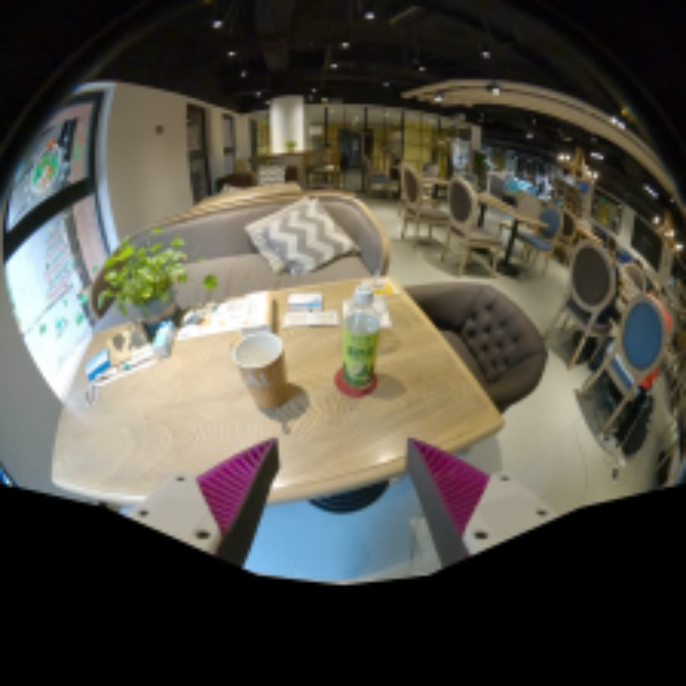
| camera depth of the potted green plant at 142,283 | 55.1 centimetres |
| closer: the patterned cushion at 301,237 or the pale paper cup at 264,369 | The pale paper cup |
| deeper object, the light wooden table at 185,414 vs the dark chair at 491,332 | The dark chair |
